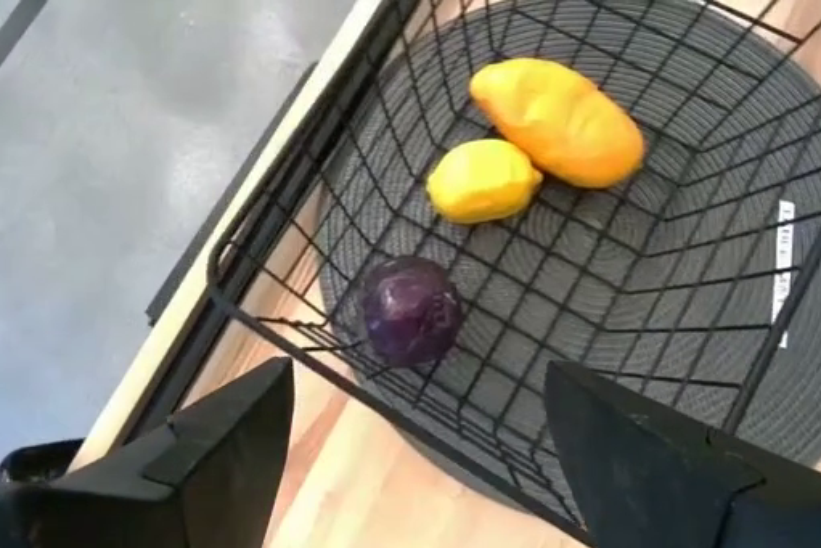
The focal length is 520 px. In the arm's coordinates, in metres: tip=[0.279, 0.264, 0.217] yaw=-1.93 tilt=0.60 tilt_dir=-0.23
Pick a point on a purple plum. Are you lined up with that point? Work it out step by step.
Purple plum: at (412, 309)
Going straight down, the gripper lands at: (433, 411)
Gap right in the image: about -0.009 m
Gap up in the image: about 0.053 m
Image right, in the arm's axes = (cos(yaw), sin(yaw)) = (cos(-1.93), sin(-1.93)) = (-0.352, -0.936)
Image up, in the arm's axes = (-sin(yaw), cos(yaw)) = (0.936, -0.352)
Move = gap right * image right + gap up * image up = -0.009 * (-0.352, -0.936) + 0.053 * (0.936, -0.352) = (0.053, -0.010) m
New position = tip + move = (0.279, 0.264) + (0.053, -0.010) = (0.332, 0.254) m
Distance to move = sqrt(0.053^2 + (-0.010)^2) = 0.054 m
Lined up (within 0.02 m)? 0.054 >= 0.02, so no
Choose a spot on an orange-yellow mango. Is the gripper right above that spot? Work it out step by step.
Orange-yellow mango: at (559, 119)
Going straight down, the gripper lands at: (433, 411)
Gap right in the image: about 0.081 m
Gap up in the image: about 0.169 m
Image right, in the arm's axes = (cos(yaw), sin(yaw)) = (cos(-1.93), sin(-1.93)) = (-0.352, -0.936)
Image up, in the arm's axes = (-sin(yaw), cos(yaw)) = (0.936, -0.352)
Move = gap right * image right + gap up * image up = 0.081 * (-0.352, -0.936) + 0.169 * (0.936, -0.352) = (0.130, -0.135) m
New position = tip + move = (0.279, 0.264) + (0.130, -0.135) = (0.409, 0.129) m
Distance to move = sqrt(0.130^2 + (-0.135)^2) = 0.187 m
Lined up (within 0.02 m)? 0.187 >= 0.02, so no
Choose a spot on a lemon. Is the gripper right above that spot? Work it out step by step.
Lemon: at (484, 179)
Going straight down, the gripper lands at: (433, 411)
Gap right in the image: about 0.035 m
Gap up in the image: about 0.135 m
Image right, in the arm's axes = (cos(yaw), sin(yaw)) = (cos(-1.93), sin(-1.93)) = (-0.352, -0.936)
Image up, in the arm's axes = (-sin(yaw), cos(yaw)) = (0.936, -0.352)
Move = gap right * image right + gap up * image up = 0.035 * (-0.352, -0.936) + 0.135 * (0.936, -0.352) = (0.114, -0.080) m
New position = tip + move = (0.279, 0.264) + (0.114, -0.080) = (0.393, 0.184) m
Distance to move = sqrt(0.114^2 + (-0.080)^2) = 0.139 m
Lined up (within 0.02 m)? 0.139 >= 0.02, so no
